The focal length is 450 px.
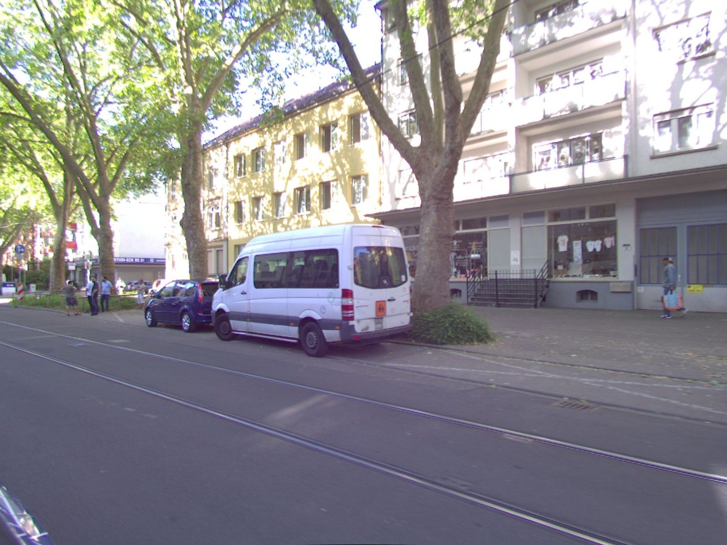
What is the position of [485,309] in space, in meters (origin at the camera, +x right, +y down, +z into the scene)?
(5.23, 1.55, 19.39)

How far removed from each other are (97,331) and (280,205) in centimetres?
1928

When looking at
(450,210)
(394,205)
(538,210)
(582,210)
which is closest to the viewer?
(450,210)

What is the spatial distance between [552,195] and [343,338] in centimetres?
1266

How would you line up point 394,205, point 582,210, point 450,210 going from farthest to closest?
point 394,205 → point 582,210 → point 450,210

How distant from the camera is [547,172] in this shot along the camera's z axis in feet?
61.5

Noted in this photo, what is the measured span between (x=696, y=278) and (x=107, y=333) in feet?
66.2

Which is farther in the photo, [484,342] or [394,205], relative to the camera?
[394,205]

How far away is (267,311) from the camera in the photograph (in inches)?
398

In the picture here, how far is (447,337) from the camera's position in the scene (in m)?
9.89

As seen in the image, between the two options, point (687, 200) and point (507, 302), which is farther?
point (507, 302)

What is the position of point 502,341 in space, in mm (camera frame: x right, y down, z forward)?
(3298, 1595, 10780)

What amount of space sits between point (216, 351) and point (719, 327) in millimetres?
13201

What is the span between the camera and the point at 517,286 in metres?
19.7

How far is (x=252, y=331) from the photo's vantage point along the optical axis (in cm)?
1064

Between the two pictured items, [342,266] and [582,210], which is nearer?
[342,266]

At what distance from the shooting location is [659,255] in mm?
16646

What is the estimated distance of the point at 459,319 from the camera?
32.8 ft

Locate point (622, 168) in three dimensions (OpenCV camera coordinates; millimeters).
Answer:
(9627, -3765, 16860)

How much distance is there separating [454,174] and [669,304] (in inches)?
340

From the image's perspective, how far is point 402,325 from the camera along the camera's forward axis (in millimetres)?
9334

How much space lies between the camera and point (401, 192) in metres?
25.0

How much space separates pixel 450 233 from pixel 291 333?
171 inches
